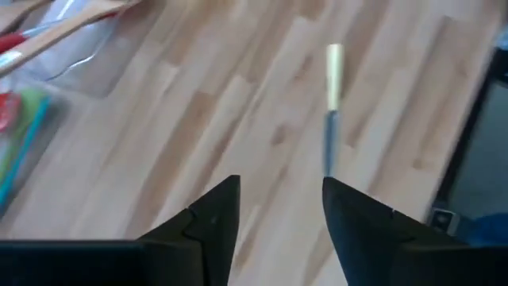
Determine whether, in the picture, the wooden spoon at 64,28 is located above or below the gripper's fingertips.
above

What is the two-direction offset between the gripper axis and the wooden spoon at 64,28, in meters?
left by 0.277 meters, up by 0.088 meters

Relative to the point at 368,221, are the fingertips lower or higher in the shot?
higher

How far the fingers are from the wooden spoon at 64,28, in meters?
0.411 meters

